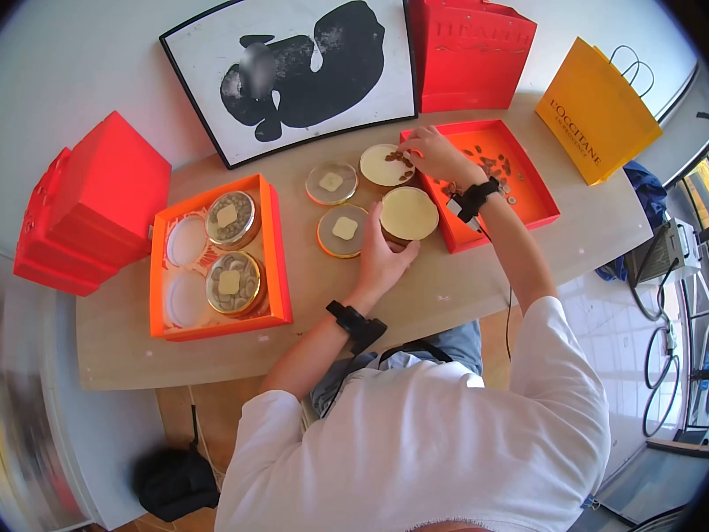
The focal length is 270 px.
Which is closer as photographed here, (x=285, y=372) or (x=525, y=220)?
(x=285, y=372)

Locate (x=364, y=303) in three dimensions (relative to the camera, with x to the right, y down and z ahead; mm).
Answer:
(17, 61, 442)

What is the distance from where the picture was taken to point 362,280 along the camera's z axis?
449 mm

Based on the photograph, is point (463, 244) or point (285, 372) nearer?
point (285, 372)

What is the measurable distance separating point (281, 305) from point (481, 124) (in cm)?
61.0

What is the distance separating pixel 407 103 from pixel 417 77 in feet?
0.239

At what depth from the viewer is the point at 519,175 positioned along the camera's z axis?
1.773 feet

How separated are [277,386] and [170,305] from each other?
28.6cm

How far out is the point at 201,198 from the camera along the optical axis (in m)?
0.481

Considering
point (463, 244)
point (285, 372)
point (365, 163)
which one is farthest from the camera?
point (365, 163)

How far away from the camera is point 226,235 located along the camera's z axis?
18.34 inches

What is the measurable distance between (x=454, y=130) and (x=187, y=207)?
62.4cm

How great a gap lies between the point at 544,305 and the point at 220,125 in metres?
0.692

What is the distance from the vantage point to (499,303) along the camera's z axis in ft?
1.568

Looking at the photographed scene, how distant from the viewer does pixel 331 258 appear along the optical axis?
1.793 feet

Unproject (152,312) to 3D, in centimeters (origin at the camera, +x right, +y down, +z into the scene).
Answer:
(-39.8, 8.9, 42.5)

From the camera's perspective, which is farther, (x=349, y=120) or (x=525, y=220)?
(x=349, y=120)

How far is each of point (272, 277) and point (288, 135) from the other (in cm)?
34.6

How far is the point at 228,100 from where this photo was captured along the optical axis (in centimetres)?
45.1

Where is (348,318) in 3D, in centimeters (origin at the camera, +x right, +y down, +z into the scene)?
(-1.0, 8.3, 42.8)

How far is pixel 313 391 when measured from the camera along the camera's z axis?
2.145 feet

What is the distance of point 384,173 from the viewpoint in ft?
1.730

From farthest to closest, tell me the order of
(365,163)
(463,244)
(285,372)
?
1. (365,163)
2. (463,244)
3. (285,372)
